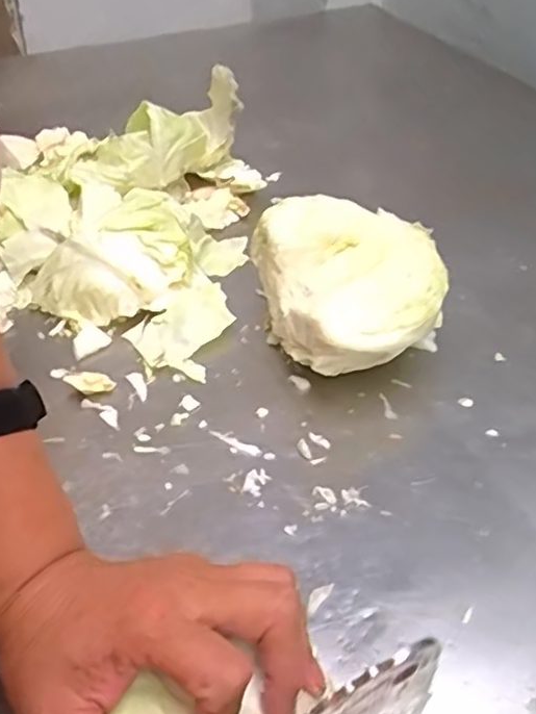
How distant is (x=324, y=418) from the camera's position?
1.595 ft

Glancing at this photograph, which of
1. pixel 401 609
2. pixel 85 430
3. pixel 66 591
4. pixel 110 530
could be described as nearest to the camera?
pixel 66 591

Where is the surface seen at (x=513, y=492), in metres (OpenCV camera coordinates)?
(0.158, 0.087, 0.433)

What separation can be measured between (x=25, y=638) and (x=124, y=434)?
0.663ft

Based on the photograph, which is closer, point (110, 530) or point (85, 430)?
point (110, 530)

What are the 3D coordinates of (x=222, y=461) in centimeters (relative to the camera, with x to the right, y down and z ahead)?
(-3.1, 7.0, 45.5)

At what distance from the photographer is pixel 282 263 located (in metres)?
0.491

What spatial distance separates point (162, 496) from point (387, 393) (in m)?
0.183

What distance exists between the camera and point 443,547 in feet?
1.334

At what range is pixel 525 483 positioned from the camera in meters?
0.437

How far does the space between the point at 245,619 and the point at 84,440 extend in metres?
0.227

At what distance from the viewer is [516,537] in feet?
1.337

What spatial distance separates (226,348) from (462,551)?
0.237 meters

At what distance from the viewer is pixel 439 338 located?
0.557 metres

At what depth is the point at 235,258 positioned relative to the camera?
0.637m

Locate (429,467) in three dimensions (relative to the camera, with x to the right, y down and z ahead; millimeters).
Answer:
(107, 73, 446)

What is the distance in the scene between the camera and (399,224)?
53.7 cm

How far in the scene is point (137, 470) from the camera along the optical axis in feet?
1.469

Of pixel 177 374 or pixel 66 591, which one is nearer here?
pixel 66 591

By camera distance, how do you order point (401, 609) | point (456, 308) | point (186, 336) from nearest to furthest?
1. point (401, 609)
2. point (186, 336)
3. point (456, 308)

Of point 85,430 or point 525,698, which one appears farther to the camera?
point 85,430

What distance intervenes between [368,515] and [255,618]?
0.166 metres

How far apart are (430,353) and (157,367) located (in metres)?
0.217
